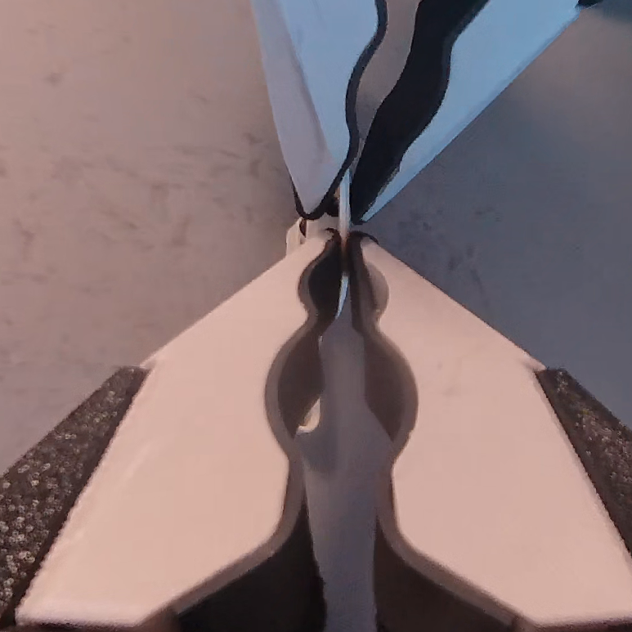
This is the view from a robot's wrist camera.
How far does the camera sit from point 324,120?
Approx. 125 millimeters.
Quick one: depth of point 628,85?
Approx. 253 millimeters.
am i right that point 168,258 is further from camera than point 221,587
Yep.
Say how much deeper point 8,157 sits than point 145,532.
Approx. 79 millimeters.
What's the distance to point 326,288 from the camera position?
Approx. 117 millimeters.
